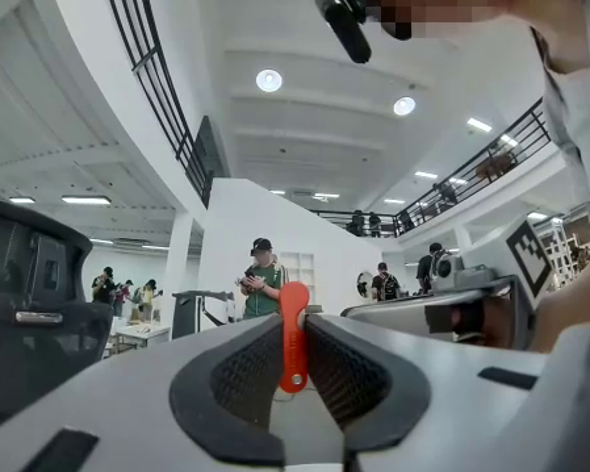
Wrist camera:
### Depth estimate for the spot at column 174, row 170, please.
approx. 2.27 metres

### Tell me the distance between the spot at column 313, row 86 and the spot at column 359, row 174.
approx. 3.16 metres

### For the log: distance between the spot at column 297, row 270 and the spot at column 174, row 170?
approx. 2.54 metres

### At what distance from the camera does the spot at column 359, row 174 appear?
approx. 5.87 metres

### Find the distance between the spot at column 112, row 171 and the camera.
approx. 2.01 metres

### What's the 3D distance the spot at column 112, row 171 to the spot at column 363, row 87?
approx. 4.70 metres

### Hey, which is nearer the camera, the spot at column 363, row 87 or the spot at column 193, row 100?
the spot at column 193, row 100

